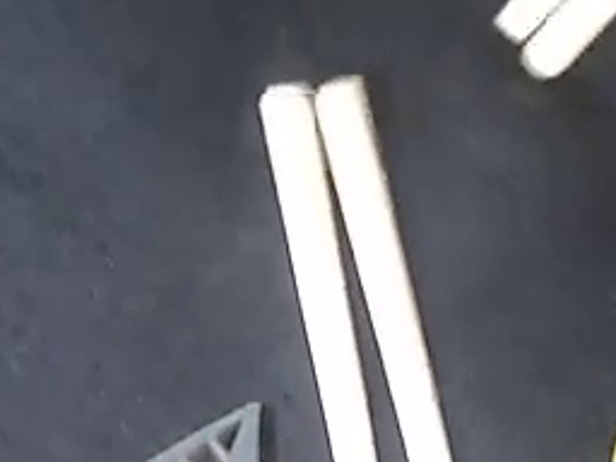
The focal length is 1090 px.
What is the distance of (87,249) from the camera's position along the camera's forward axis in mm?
152

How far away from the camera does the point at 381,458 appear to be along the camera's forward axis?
0.159 m

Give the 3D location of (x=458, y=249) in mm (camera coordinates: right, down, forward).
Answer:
(20, 2, 146)

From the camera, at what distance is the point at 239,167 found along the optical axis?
0.476ft

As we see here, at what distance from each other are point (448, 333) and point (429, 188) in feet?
0.070

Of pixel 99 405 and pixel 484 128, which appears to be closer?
pixel 484 128

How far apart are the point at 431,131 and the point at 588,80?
0.020m

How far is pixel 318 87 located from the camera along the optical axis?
5.52 inches

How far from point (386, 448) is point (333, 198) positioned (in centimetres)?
3.9

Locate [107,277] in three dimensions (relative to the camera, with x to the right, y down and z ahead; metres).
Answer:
(-0.028, 0.007, 0.153)

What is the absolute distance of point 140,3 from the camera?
0.139 meters

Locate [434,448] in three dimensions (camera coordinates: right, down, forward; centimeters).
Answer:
(1.8, 3.1, 15.6)

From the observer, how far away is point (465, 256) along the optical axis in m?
0.146

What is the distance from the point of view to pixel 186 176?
147 millimetres

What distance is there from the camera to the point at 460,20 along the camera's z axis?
0.444ft

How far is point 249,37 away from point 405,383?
5.2 centimetres

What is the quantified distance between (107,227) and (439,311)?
0.154 ft

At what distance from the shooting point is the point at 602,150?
0.139 meters

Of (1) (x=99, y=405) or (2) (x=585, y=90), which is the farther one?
(1) (x=99, y=405)
